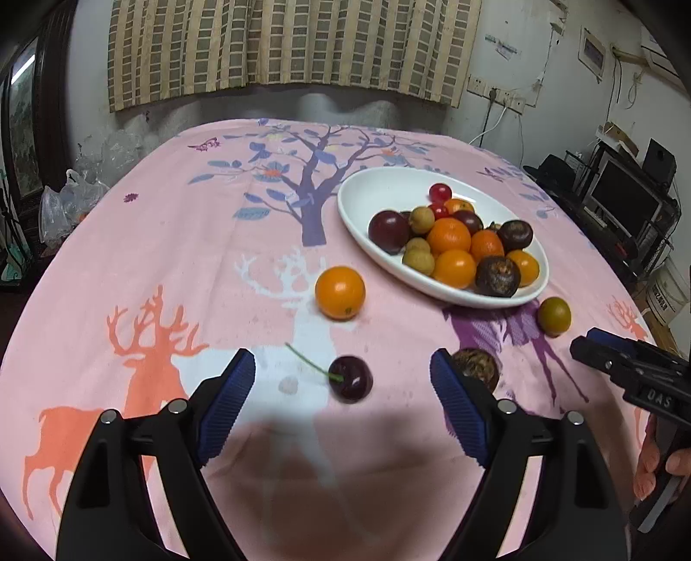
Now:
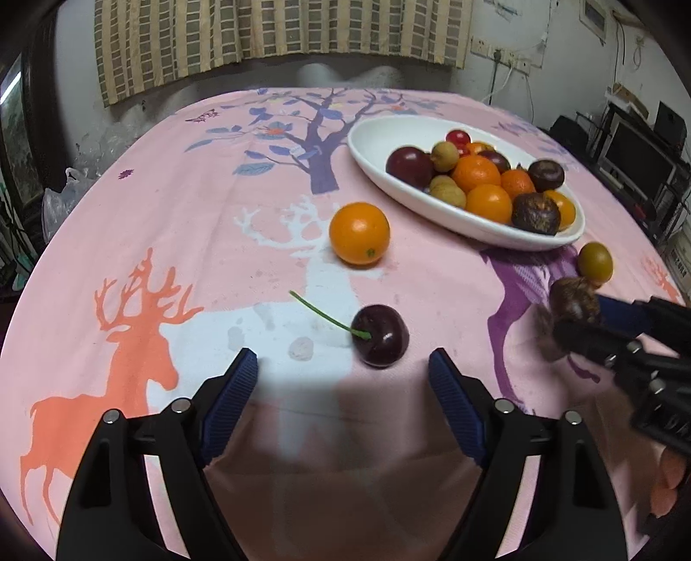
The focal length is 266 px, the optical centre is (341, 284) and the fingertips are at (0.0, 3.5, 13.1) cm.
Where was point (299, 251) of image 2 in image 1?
[289, 302]
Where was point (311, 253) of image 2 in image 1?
[299, 305]
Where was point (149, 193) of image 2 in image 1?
[154, 224]
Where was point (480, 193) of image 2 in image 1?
[448, 259]
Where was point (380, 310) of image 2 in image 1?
[351, 360]
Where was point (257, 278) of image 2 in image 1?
[254, 323]
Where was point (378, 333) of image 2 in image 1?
[349, 377]
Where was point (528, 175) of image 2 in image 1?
[497, 236]
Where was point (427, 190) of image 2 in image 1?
[403, 250]
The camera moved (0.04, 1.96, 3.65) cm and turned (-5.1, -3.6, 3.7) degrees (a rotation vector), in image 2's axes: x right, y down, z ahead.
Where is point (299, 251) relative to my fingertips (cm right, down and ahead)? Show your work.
Match in image 1: (289, 302)
Lens distortion: small
Corrected for the turn = (289, 302) rotated by (5.1, 3.6, -3.7) degrees = (307, 281)
Shift in y = 281 - 251 = 30 px
Pixels from centre = 281 - 284 = -3 px
Depth = (focal length * move down - pixels from centre * move ahead) / shift = (266 * 1.96 - (-3) * 3.65) / 30 = (521.36 - (-10.95)) / 30 = 532.31 / 30 = 17.7 cm
Right of the camera = (x - centre x) * depth / focal length = (299 - 341) * 17.7 / 266 = -2.8 cm
Down from the camera = (y - centre y) * depth / focal length = (251 - 284) * 17.7 / 266 = -2.2 cm
Offset = (right, down, depth) - fingertips = (-2.8, -2.2, 17.7) - (0.0, 3.5, 13.1) = (-2.8, -5.7, 4.6) cm
Is that point where the fingertips would close? no
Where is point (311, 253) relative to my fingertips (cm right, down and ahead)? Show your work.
Match in image 1: (299, 305)
Lens distortion: small
Corrected for the turn = (299, 305) rotated by (5.1, 3.6, -3.7) degrees = (317, 283)
Shift in y = 283 - 253 = 30 px
Pixels from centre = 283 - 284 = -1 px
Depth = (focal length * move down - pixels from centre * move ahead) / shift = (266 * 1.96 - (-1) * 3.65) / 30 = (521.36 - (-3.65)) / 30 = 525.01 / 30 = 17.5 cm
Right of the camera = (x - centre x) * depth / focal length = (311 - 341) * 17.5 / 266 = -2.0 cm
Down from the camera = (y - centre y) * depth / focal length = (253 - 284) * 17.5 / 266 = -2.0 cm
Offset = (right, down, depth) - fingertips = (-2.0, -2.0, 17.5) - (0.0, 3.5, 13.1) = (-2.0, -5.5, 4.4) cm
Is that point where the fingertips would close? no
